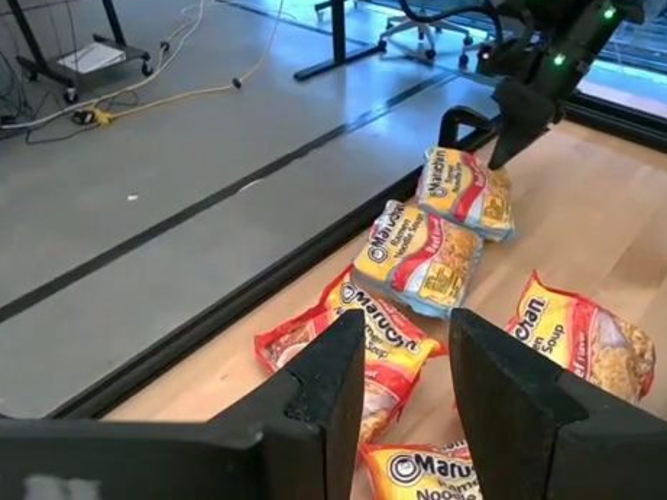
1. Along the line the hand is pointing, how far ahead of the fingertips does the red Maruchan packet at 401,347 lie?
Looks like 226 millimeters.
2. How should the TCP move, along its own three axes, to reach the crinkly red-and-yellow Maruchan packet at 586,340?
Move the gripper 164 millimeters right, 139 millimeters down and 221 millimeters forward.
